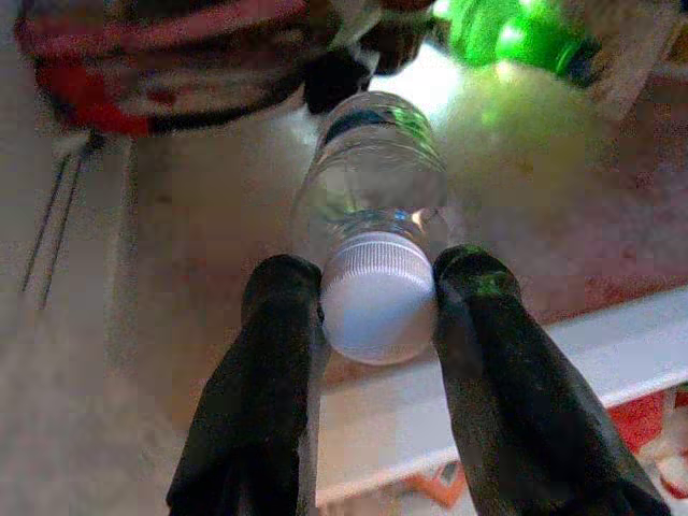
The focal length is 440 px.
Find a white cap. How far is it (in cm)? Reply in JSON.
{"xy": [378, 285], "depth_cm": 8.7}
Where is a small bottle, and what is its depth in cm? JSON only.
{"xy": [369, 225], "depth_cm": 10.5}
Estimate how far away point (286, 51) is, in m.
0.261
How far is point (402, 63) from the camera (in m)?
0.349
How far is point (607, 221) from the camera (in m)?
0.245
